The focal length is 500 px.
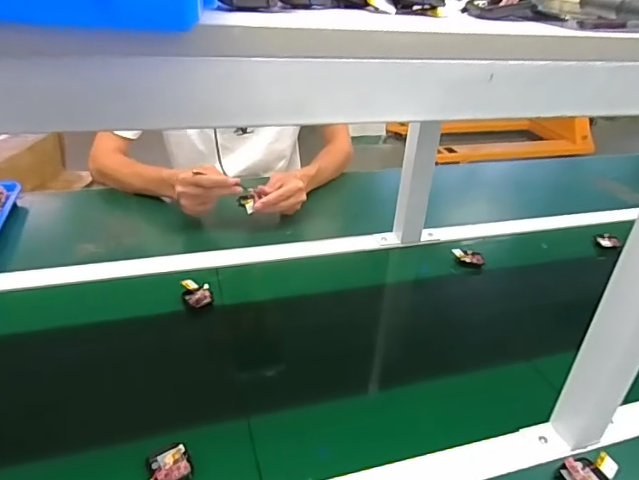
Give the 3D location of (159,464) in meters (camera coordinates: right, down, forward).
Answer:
(-0.155, 0.218, 0.489)

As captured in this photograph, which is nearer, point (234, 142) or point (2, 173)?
point (234, 142)

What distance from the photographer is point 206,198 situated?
0.863m

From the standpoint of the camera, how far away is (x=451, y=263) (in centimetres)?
84.7

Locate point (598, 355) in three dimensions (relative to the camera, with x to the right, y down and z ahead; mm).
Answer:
(274, 113, 484)

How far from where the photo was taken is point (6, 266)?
0.787 m

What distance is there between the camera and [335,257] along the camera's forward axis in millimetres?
968

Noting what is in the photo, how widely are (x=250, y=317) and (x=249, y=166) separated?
33.2cm

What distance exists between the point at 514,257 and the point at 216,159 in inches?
25.24

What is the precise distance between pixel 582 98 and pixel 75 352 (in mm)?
685

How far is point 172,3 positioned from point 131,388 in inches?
26.47

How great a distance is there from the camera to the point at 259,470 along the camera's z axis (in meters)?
0.500

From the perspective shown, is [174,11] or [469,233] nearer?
[174,11]

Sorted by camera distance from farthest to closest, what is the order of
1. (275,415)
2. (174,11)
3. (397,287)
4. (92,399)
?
1. (397,287)
2. (92,399)
3. (275,415)
4. (174,11)

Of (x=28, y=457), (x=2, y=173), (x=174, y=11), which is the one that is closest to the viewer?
(x=174, y=11)

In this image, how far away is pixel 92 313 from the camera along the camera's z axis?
72.7 cm

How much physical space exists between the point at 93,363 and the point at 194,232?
293 mm

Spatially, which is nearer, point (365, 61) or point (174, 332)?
point (365, 61)

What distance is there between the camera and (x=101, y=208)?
0.930 meters

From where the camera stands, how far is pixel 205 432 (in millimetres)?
550

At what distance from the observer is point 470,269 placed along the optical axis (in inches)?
33.07

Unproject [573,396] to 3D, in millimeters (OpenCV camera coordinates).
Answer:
(268, 165, 519)

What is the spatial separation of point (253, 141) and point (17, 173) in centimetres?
156.7
